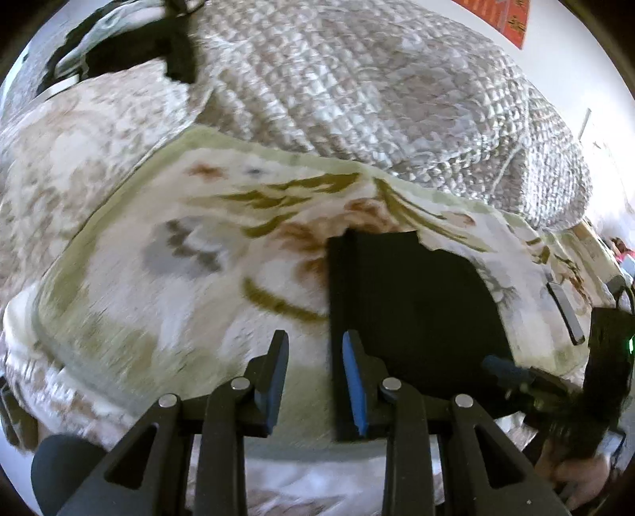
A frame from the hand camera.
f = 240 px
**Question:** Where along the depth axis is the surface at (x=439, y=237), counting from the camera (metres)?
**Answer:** 0.357 metres

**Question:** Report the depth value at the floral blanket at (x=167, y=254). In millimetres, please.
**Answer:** 199 millimetres

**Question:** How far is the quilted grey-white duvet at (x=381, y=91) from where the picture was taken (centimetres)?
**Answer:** 41.4 centimetres

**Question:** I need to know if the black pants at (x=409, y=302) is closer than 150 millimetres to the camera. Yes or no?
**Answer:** no

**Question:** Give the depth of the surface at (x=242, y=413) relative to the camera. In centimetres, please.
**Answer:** 6.6 centimetres

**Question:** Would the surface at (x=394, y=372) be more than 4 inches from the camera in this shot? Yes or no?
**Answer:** yes

